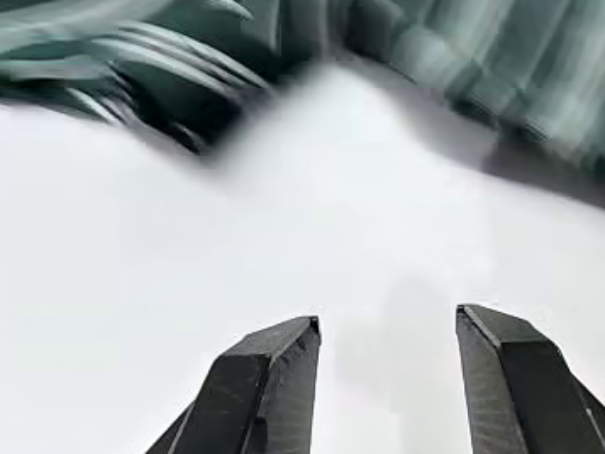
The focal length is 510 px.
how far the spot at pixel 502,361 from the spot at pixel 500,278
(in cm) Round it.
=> 12 cm.
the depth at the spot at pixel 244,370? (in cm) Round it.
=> 7 cm.
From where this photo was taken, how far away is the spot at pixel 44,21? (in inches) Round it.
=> 9 in.
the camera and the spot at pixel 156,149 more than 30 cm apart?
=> No.
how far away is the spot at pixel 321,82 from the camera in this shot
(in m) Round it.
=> 0.21 m.
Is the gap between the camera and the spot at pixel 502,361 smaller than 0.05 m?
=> No.
